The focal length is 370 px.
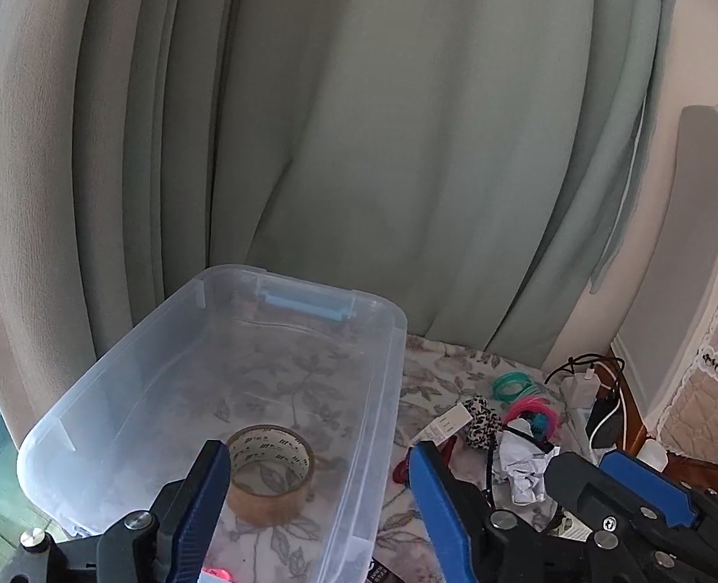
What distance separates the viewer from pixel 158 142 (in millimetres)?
371

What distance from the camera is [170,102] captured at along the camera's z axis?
1.218 feet

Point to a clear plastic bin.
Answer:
[389, 397]

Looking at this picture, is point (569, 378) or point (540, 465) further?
point (569, 378)

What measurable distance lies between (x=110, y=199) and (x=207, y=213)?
0.251m

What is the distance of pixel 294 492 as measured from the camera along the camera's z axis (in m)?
0.273

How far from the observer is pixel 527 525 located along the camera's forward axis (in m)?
0.067

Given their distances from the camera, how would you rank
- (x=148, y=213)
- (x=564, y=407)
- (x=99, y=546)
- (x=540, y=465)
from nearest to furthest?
1. (x=99, y=546)
2. (x=540, y=465)
3. (x=148, y=213)
4. (x=564, y=407)

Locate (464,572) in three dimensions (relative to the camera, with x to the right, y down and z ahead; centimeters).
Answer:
(2.4, 5.7, 6.0)

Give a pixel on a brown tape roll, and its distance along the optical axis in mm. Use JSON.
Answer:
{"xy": [271, 468], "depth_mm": 337}

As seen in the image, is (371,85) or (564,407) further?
(564,407)

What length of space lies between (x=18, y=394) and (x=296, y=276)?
0.412 meters

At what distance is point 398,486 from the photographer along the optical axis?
34.8cm

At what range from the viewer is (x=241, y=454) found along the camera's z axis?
0.321 meters

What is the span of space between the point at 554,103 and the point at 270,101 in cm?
34.9

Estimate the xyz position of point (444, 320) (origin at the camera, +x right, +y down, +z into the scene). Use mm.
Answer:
(130, 42, 558)

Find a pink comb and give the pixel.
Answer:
[217, 573]

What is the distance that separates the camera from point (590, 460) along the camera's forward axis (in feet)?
1.300

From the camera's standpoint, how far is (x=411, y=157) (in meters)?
0.442

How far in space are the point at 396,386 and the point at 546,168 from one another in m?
0.346
